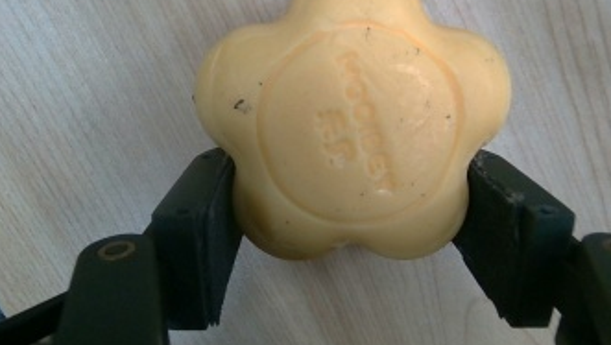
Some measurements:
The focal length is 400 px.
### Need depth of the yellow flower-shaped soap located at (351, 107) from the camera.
Depth: 66 mm.

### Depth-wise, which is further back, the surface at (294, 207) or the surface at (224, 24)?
Farther: the surface at (224, 24)

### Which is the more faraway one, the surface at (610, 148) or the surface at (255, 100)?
The surface at (610, 148) is the more distant one.

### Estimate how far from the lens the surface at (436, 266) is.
About 117 mm from the camera.

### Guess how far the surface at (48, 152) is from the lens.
I'd estimate 113 mm.

